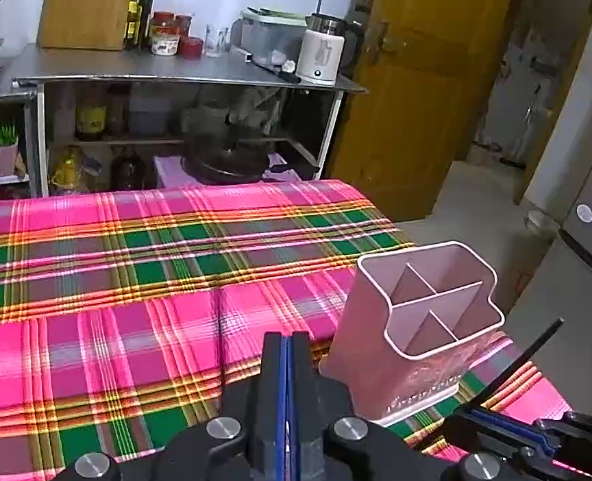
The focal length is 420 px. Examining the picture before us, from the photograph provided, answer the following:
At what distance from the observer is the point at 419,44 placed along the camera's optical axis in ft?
5.209

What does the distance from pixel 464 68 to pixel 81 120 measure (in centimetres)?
171.2

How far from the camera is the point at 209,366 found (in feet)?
1.303

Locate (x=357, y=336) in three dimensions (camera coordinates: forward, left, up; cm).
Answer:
(37.3, -5.6, -8.7)

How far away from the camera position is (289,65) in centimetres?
142.1

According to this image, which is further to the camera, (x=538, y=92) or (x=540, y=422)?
(x=538, y=92)

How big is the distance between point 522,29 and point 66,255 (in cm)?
393.7

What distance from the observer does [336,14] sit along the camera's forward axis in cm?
173.2

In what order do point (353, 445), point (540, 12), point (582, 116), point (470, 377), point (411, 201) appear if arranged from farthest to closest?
1. point (540, 12)
2. point (582, 116)
3. point (411, 201)
4. point (470, 377)
5. point (353, 445)

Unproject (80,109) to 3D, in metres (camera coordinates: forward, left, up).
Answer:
(1.334, 0.781, 0.475)

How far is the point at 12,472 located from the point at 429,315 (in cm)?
40.0

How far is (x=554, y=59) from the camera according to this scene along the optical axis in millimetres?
3145

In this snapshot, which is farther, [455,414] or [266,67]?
[266,67]

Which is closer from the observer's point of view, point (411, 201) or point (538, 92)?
point (411, 201)

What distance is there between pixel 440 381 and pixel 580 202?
3.307ft

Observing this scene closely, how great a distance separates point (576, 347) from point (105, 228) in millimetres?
1322

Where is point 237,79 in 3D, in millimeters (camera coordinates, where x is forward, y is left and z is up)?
(1239, 182, 503)

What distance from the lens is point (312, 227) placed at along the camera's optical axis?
65.7 centimetres

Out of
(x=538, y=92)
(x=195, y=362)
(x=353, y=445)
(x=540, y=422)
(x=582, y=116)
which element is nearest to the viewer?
(x=353, y=445)

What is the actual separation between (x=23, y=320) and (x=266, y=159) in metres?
1.249

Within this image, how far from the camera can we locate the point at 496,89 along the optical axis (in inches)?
129.95

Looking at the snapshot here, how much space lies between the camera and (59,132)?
1.318 meters

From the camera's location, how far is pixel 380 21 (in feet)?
4.718
